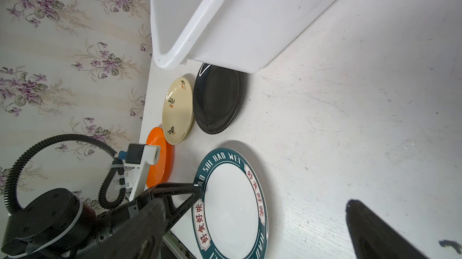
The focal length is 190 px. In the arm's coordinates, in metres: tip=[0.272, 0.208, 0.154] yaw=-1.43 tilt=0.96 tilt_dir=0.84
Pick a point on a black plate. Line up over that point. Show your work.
Black plate: pixel (217, 93)
Spot straight below the gripper: (345, 174)
Gap right in the picture ≈ -0.220 m
Gap up in the picture ≈ 0.124 m
Picture right, in the arm's axes = (cos(yaw), sin(yaw)) = (cos(-1.43), sin(-1.43)) = (0.140, -0.990)
Picture up, in the arm's axes = (-sin(yaw), cos(yaw)) = (0.990, 0.140)
Move = gap right × picture right + gap up × picture up = -0.220 × (0.140, -0.990) + 0.124 × (0.990, 0.140) = (0.092, 0.235) m
Goal = tip + move = (0.272, 0.208) + (0.092, 0.235) = (0.364, 0.443) m
Length of the move = √(0.092² + 0.235²) = 0.252 m
Lined up before moving (within 0.02 m)? 0.252 ≥ 0.02, so no
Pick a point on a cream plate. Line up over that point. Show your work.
Cream plate: pixel (176, 118)
Spot straight below the gripper: (345, 174)
Gap right in the picture ≈ -0.391 m
Gap up in the picture ≈ 0.093 m
Picture right, in the arm's axes = (cos(yaw), sin(yaw)) = (cos(-1.43), sin(-1.43)) = (0.140, -0.990)
Picture up, in the arm's axes = (-sin(yaw), cos(yaw)) = (0.990, 0.140)
Move = gap right × picture right + gap up × picture up = -0.391 × (0.140, -0.990) + 0.093 × (0.990, 0.140) = (0.037, 0.400) m
Goal = tip + move = (0.272, 0.208) + (0.037, 0.400) = (0.309, 0.608) m
Length of the move = √(0.037² + 0.400²) = 0.402 m
Lined up before moving (within 0.02 m)? 0.402 ≥ 0.02, so no
